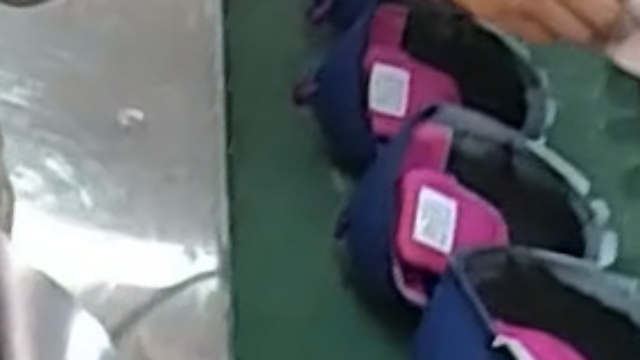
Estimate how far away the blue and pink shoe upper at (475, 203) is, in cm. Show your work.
Edges: (343, 268), (603, 200)
Actual size ≈ 16.0 cm
Apparent size = sqrt((603 - 343)^2 + (268 - 200)^2) = 269 px
Focal length ≈ 1490 px
Distance from the camera = focal length * actual size / apparent size = 1490 * 16.0 / 269 = 88.6 cm
